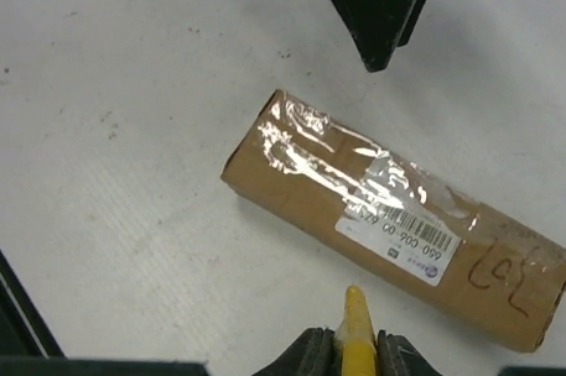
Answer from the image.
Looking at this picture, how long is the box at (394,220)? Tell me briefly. The length of the box at (394,220) is about 22.6 cm.
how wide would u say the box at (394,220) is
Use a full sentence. The span of the box at (394,220) from edge to edge is 7.4 cm.
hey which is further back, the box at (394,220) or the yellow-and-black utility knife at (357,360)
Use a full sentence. Of the box at (394,220) and the yellow-and-black utility knife at (357,360), the one sitting further away is the box.
